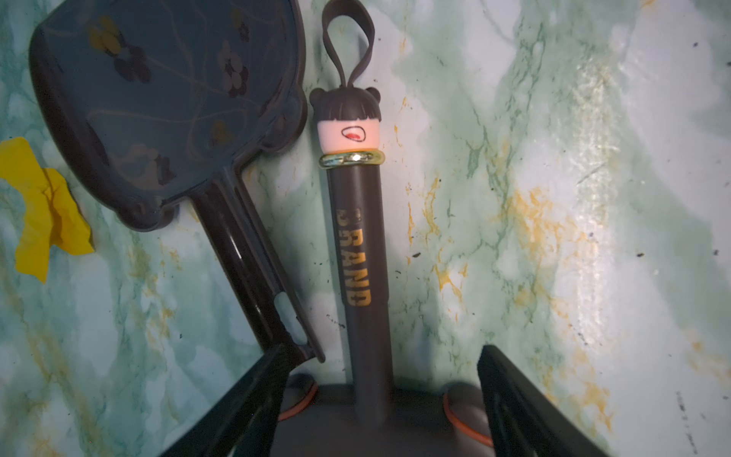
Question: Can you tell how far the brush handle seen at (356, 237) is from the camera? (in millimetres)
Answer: 112 mm

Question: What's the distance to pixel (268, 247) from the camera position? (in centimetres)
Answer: 13.3 cm

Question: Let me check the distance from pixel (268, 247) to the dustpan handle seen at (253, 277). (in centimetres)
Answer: 1.9 cm

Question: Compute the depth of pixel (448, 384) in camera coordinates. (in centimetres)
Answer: 13.1 cm

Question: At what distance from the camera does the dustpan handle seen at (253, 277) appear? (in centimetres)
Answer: 13.7 cm

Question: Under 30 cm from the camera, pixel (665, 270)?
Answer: yep

